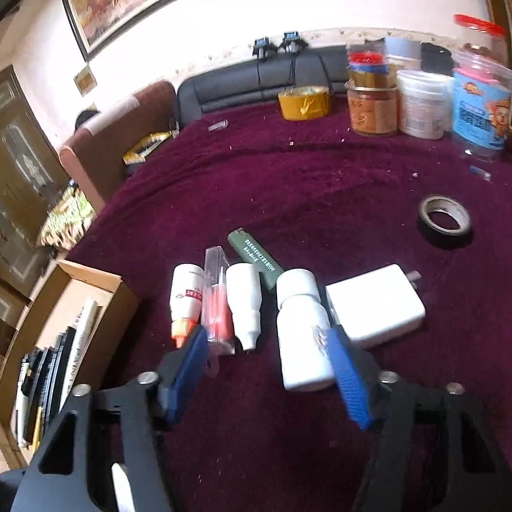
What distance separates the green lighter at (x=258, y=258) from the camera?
0.209 metres.

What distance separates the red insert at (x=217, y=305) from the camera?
0.178 metres.

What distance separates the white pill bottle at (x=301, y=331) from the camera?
0.140 metres.

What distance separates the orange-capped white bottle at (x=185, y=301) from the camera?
0.185 metres.

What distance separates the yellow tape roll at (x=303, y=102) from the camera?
0.390 metres.

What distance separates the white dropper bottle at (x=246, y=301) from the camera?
0.175 metres.

